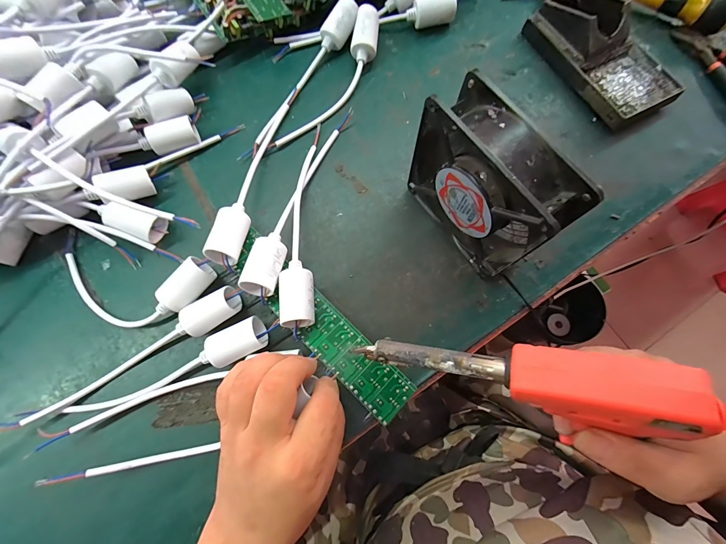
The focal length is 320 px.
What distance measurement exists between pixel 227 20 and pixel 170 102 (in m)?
0.111

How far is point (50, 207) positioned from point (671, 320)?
5.419 feet

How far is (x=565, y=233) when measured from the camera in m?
0.303

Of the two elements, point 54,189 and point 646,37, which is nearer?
point 54,189

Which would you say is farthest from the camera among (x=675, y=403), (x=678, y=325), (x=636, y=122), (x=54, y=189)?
(x=678, y=325)

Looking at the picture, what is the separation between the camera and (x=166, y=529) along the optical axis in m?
0.249

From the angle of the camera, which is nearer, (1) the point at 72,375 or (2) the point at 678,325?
(1) the point at 72,375

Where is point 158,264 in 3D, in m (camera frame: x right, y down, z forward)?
(-0.191, -0.007, 0.304)

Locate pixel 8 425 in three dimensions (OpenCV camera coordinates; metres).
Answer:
(-0.278, 0.120, 0.255)

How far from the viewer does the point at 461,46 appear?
0.372 metres

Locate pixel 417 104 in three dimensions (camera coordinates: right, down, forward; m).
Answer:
(0.058, -0.180, 0.351)

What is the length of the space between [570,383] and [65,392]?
37.6 centimetres

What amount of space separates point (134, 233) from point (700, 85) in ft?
1.907

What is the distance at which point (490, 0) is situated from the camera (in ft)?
1.289

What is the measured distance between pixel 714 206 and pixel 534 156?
1260 millimetres

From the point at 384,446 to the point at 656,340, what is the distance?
1378mm

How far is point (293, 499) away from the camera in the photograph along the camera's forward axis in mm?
191

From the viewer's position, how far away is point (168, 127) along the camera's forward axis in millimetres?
316

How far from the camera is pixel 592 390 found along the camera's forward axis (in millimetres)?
154

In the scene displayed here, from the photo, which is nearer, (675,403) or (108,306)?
(675,403)

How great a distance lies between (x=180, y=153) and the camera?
0.326 m

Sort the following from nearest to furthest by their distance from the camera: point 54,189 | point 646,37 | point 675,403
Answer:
point 675,403, point 54,189, point 646,37

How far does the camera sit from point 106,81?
0.308 m
